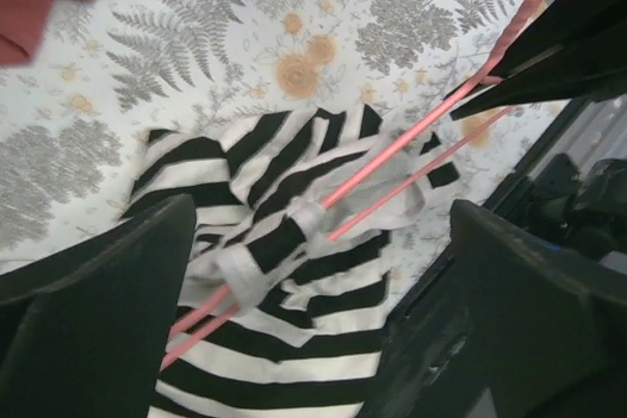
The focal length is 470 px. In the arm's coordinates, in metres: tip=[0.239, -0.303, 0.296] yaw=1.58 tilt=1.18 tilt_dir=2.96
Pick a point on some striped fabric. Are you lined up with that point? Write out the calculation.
Striped fabric: at (291, 367)
Where the gripper would land if lowered vertically: (186, 249)
Gap right in the image ≈ 0.088 m
Gap up in the image ≈ -0.094 m
Image right, in the arm's axes = (cos(yaw), sin(yaw)) = (cos(1.58), sin(1.58)) = (-0.009, 1.000)
Image up, in the arm's axes = (-sin(yaw), cos(yaw)) = (-1.000, -0.009)
Move = gap right × image right + gap up × image up = 0.088 × (-0.009, 1.000) + (-0.094) × (-1.000, -0.009) = (0.093, 0.089) m
Target = tip + move = (0.239, -0.303) + (0.093, 0.089) = (0.332, -0.214) m
Length of the move = √(0.093² + 0.089²) = 0.129 m
Lined up (within 0.02 m)? 0.129 ≥ 0.02, so no
